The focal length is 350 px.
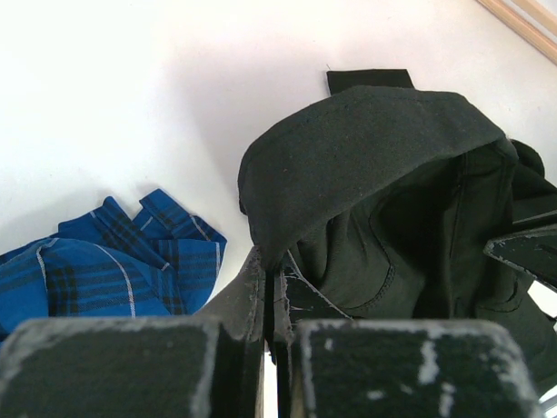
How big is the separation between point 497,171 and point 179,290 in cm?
29.5

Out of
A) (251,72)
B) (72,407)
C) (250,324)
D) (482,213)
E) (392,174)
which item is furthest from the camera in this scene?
(251,72)

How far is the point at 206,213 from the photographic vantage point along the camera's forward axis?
1.334 feet

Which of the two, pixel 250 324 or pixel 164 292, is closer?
pixel 250 324

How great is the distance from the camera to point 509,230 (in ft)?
0.851

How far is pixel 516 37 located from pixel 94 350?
674 millimetres

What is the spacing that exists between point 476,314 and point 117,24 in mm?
515

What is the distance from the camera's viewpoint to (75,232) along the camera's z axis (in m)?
0.375

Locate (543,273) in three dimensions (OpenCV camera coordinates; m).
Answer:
(0.184, 0.045, 0.243)

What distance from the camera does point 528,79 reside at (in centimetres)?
51.1

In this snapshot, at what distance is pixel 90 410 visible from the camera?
1.15 inches

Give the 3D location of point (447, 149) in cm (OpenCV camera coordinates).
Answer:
(7.1, -2.5, 14.8)

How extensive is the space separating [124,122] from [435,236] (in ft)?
1.185

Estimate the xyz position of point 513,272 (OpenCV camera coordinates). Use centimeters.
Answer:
(18.2, 4.9, 27.1)

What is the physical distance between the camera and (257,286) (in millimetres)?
99

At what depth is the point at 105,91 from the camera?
42.5 cm

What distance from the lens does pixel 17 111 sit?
407 millimetres

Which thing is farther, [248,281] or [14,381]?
[248,281]

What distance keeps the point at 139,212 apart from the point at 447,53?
18.50 inches

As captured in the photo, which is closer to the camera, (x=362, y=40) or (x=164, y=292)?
(x=164, y=292)

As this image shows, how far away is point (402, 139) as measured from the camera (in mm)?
138

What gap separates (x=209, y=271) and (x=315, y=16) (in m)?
0.374

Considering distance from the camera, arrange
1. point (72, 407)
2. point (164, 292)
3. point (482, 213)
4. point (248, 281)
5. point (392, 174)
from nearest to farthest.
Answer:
point (72, 407), point (248, 281), point (392, 174), point (482, 213), point (164, 292)
